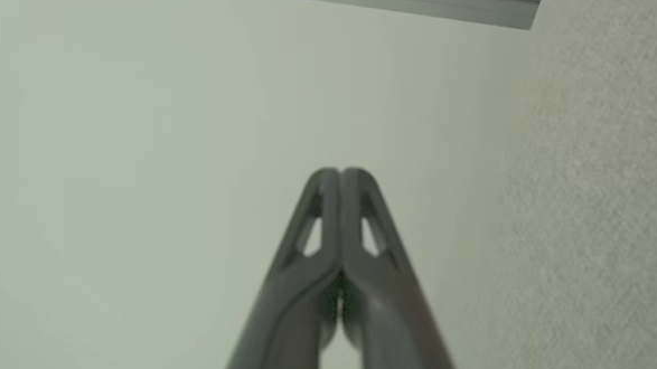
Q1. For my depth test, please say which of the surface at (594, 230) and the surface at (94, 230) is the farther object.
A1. The surface at (94, 230)

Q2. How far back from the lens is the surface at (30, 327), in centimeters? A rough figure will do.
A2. About 106 centimeters

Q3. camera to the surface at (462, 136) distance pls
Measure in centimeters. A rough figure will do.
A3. About 79 centimeters

